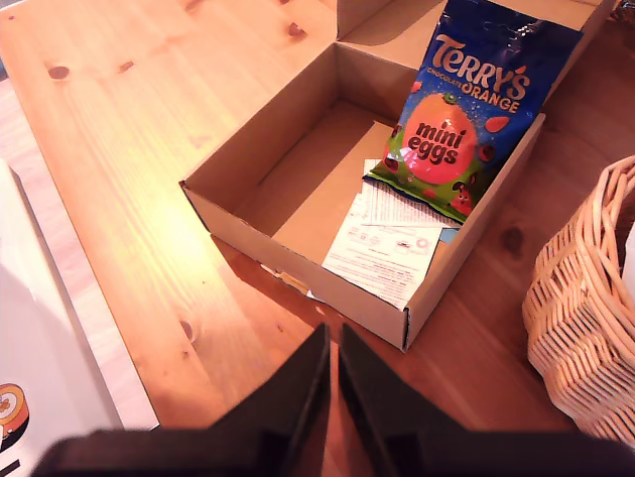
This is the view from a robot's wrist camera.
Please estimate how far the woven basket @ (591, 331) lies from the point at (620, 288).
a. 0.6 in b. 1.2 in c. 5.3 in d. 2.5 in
b.
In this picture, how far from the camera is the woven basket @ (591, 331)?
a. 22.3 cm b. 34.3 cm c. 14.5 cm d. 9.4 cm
a.
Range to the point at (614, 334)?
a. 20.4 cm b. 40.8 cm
a.
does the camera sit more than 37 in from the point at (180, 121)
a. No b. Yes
a.
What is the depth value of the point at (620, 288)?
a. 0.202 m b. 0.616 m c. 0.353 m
a.
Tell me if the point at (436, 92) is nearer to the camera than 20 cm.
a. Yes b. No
b.
